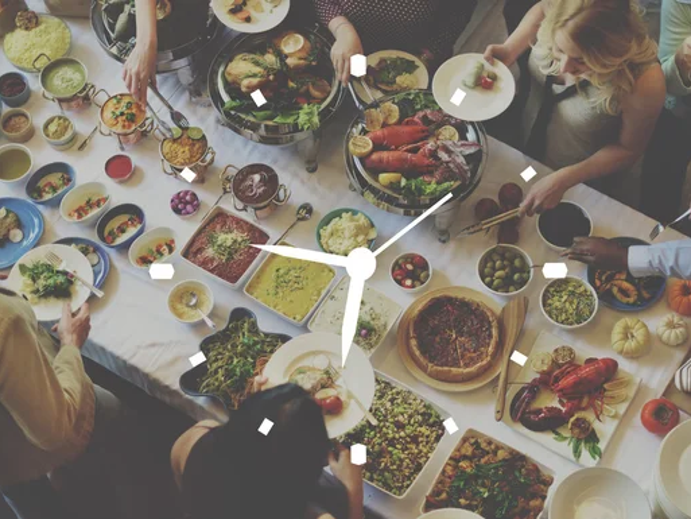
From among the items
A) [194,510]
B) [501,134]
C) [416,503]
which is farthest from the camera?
[501,134]

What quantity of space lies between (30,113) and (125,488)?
172cm

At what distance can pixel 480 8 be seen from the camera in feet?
13.3

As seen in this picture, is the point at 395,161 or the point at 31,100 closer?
the point at 395,161

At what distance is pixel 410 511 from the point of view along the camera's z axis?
2.44m

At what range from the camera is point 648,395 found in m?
2.58

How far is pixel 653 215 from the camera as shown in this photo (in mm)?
3648

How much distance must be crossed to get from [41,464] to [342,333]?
3.73 ft

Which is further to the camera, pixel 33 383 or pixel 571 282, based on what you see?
pixel 571 282

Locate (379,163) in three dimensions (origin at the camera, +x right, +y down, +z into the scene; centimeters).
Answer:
(13, -38, 284)

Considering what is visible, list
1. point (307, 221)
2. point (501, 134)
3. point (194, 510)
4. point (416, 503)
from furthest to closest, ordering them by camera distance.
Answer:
point (501, 134) → point (307, 221) → point (416, 503) → point (194, 510)

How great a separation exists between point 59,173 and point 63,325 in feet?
2.66

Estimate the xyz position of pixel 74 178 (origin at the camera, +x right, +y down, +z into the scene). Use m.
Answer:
(-1.17, -0.35, 3.12)

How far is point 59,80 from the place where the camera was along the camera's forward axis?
3335 millimetres

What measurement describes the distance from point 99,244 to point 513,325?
169cm

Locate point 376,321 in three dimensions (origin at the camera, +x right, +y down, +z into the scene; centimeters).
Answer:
(12, 23, 270)

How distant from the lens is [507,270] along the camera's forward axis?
279cm

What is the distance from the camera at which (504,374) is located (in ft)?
8.50

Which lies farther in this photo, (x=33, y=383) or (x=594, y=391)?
(x=594, y=391)

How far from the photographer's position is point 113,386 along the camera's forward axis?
356 cm

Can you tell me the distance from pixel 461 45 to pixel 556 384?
214 cm

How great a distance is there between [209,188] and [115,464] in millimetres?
1222

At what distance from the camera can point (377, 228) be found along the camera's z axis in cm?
298
